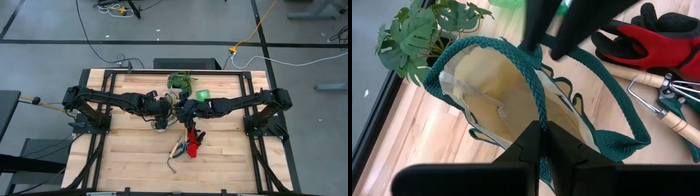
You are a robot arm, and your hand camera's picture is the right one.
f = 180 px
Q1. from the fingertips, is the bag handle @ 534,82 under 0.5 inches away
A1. Nope.

